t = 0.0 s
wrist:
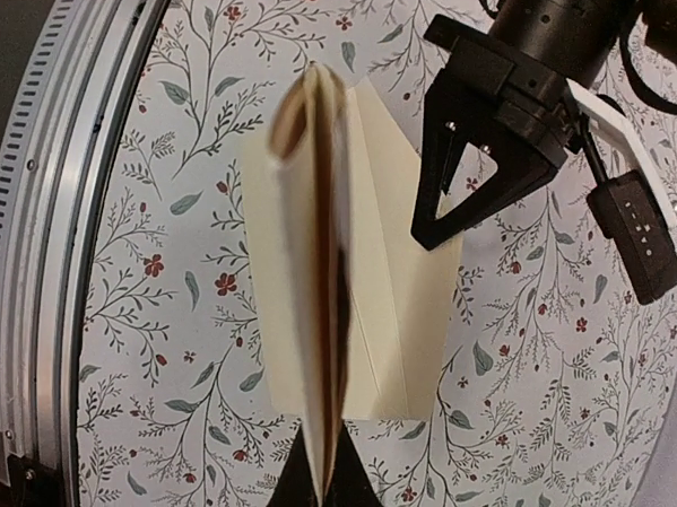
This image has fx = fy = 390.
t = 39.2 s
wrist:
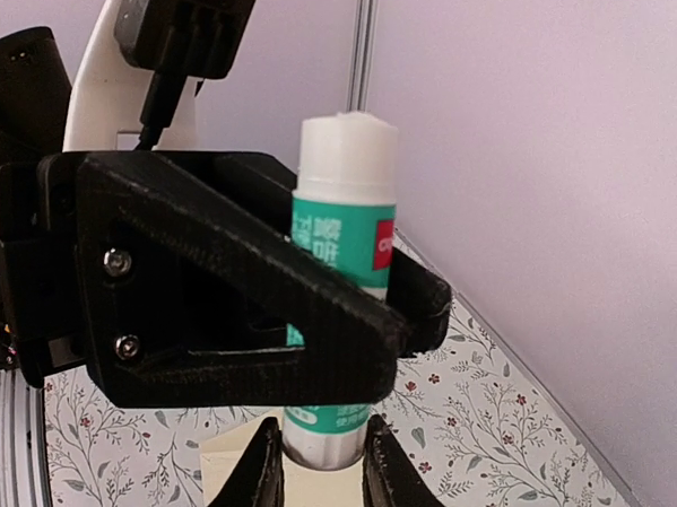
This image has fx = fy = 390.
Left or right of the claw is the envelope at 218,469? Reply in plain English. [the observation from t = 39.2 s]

In the photo, the envelope at 218,469 is found to the left of the gripper.

